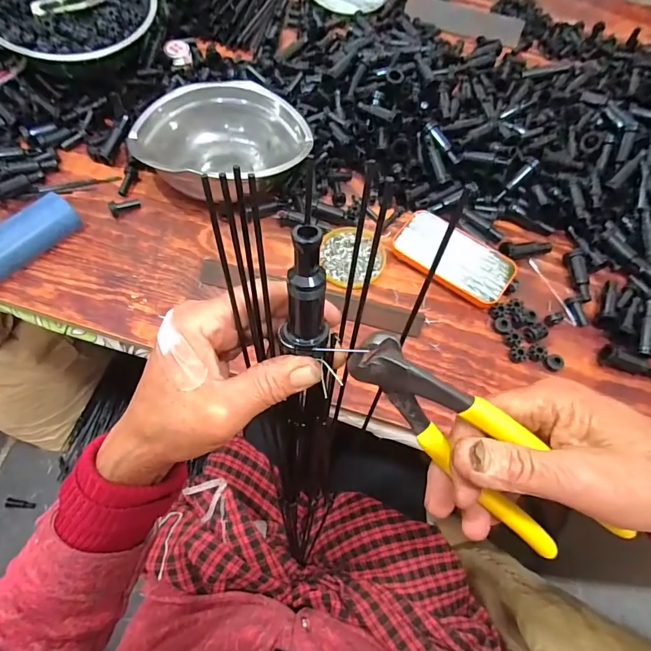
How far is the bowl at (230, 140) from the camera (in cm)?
55.3
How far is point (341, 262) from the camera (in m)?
0.525
